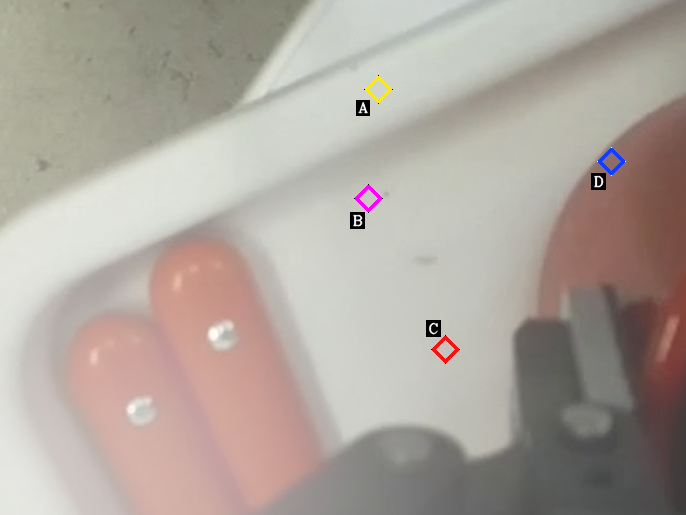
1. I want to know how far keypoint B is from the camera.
204 mm
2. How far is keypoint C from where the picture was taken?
213 mm
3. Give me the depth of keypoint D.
197 mm
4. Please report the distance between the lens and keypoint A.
183 mm
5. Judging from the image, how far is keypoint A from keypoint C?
52 mm
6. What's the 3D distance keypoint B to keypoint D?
40 mm
